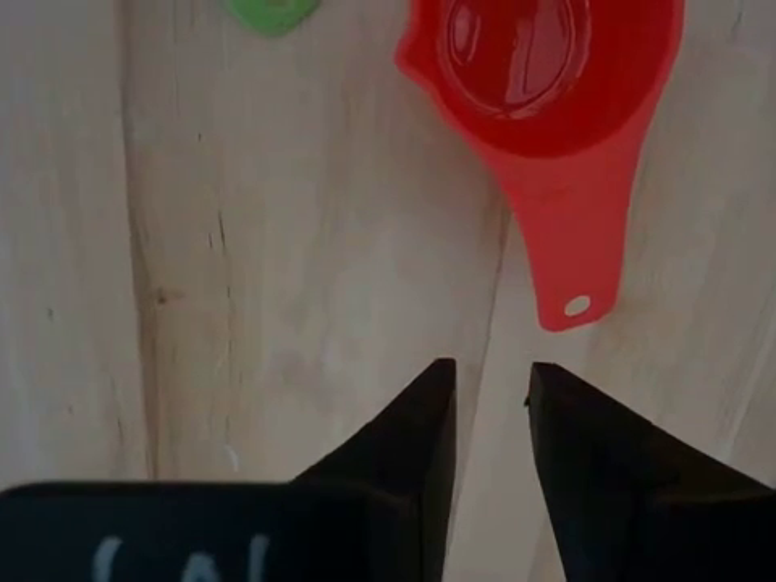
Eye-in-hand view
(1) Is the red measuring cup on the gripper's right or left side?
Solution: right
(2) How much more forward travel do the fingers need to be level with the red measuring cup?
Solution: 103 mm
